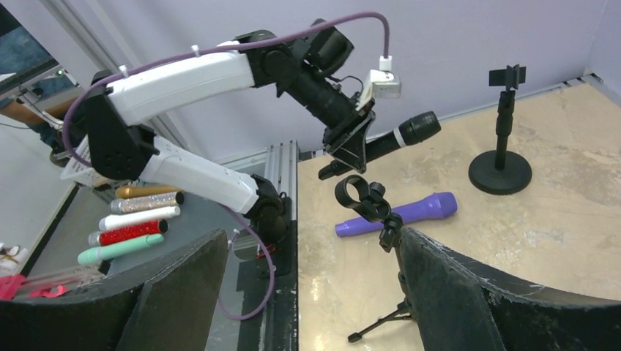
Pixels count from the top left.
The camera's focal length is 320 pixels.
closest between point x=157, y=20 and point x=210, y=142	Point x=157, y=20.
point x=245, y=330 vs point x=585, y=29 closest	Point x=245, y=330.
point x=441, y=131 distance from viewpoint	757 mm.
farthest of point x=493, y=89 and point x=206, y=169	Point x=493, y=89.
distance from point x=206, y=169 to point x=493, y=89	711 mm.
